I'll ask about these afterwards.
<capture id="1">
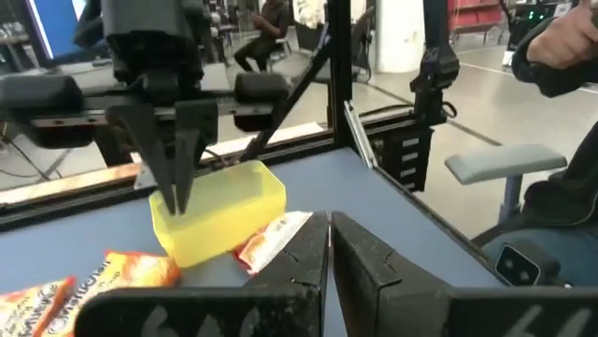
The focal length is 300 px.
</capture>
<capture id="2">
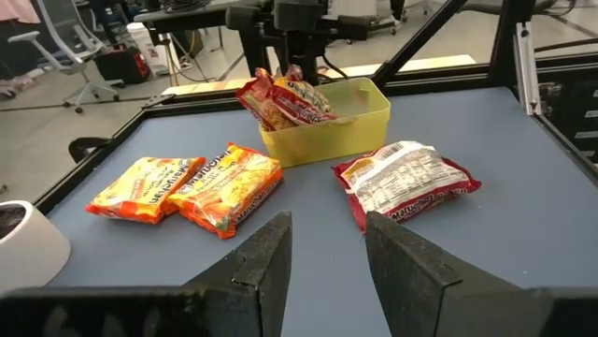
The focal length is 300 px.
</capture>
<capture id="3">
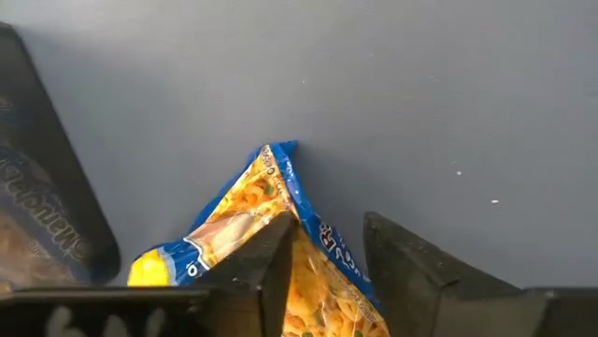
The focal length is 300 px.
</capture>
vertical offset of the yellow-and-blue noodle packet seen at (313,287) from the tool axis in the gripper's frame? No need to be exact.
down by 15 millimetres
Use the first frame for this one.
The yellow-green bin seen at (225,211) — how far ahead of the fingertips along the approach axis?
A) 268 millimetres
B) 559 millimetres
A) 268 millimetres
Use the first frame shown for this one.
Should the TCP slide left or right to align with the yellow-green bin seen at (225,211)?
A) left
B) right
A) left
